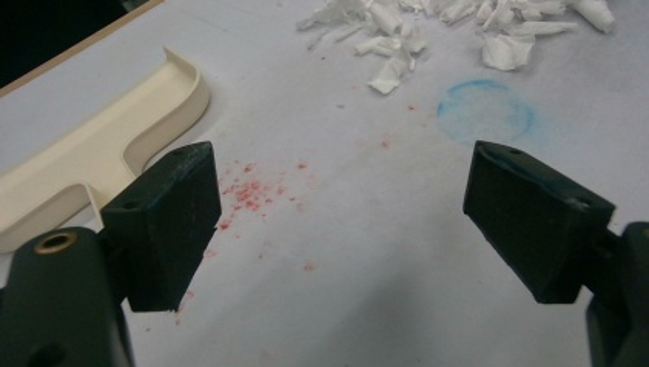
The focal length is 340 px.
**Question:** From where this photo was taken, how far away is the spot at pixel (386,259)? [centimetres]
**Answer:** Looks like 14.0 cm.

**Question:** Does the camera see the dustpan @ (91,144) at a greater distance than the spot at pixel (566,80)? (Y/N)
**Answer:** Y.

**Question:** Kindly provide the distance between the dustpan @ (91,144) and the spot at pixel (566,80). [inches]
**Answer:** That's roughly 12.1 in.

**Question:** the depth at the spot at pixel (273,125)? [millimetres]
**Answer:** Roughly 208 mm from the viewpoint.

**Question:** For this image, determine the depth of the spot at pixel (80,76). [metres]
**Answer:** It's 0.327 m away.

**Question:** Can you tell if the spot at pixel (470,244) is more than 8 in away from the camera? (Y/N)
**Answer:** N.

